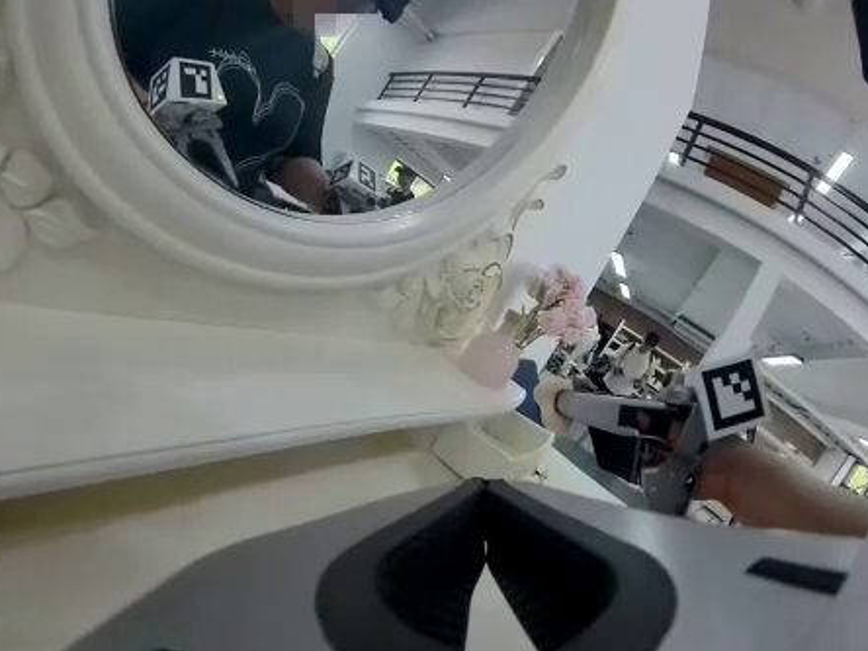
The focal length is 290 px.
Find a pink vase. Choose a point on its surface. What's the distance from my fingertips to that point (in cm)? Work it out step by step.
Where the fingertips would meet: at (497, 473), depth ≈ 11.0 cm
Pink vase: at (491, 358), depth ≈ 39.5 cm
Ahead = object depth − fingertip depth = 39.5 − 11.0 = 28.5 cm
Right of the fingertips ≈ 1.1 cm
Down from the fingertips ≈ -2.6 cm
Straight-line distance = √(ahead² + right² + down²) = √(28.5² + 1.1² + (-2.6)²) = 28.6 cm
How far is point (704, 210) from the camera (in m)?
2.220
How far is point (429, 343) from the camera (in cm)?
40.7
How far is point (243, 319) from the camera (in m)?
0.200
